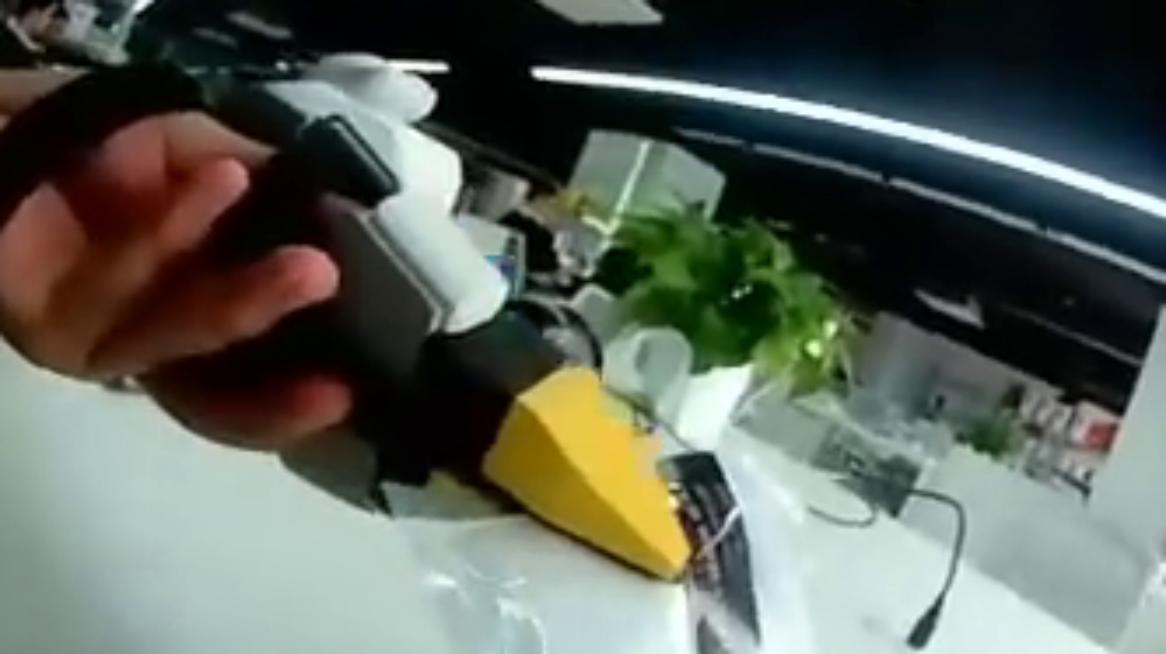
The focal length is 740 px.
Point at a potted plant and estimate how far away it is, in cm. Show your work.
Pixel: (733, 288)
Edges: (680, 208), (764, 377)
Apparent span = √((764 - 680)² + (377 - 208)²) = 189 px
Physical span ≈ 25.4 cm
Depth = focal length × physical span / apparent span = 740 × 25.4 / 189 = 99.4 cm
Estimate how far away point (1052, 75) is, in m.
2.580
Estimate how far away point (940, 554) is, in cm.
91.7
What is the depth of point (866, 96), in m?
3.840
